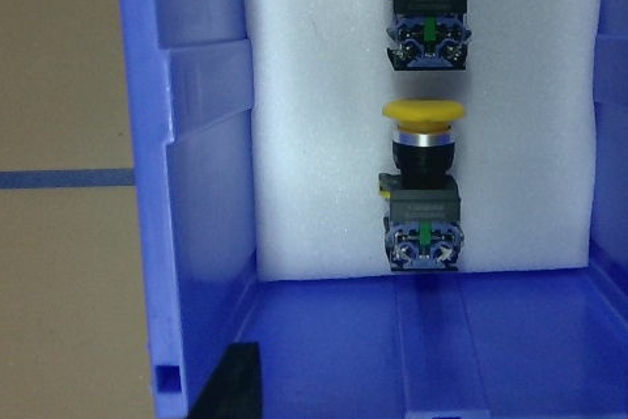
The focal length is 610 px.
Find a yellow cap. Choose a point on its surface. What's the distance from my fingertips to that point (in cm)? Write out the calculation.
Where the fingertips would meet: at (450, 355), depth ≈ 16.0 cm
Yellow cap: at (419, 115), depth ≈ 26.5 cm
Ahead = object depth - fingertip depth = 26.5 - 16.0 = 10.5 cm
Right of the fingertips ≈ -0.6 cm
Down from the fingertips ≈ -6.7 cm
Distance = sqrt(ahead^2 + right^2 + down^2) = sqrt(10.5^2 + (-0.6)^2 + (-6.7)^2) = 12.5 cm
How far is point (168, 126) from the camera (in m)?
0.193
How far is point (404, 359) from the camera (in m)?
0.247
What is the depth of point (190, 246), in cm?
21.3
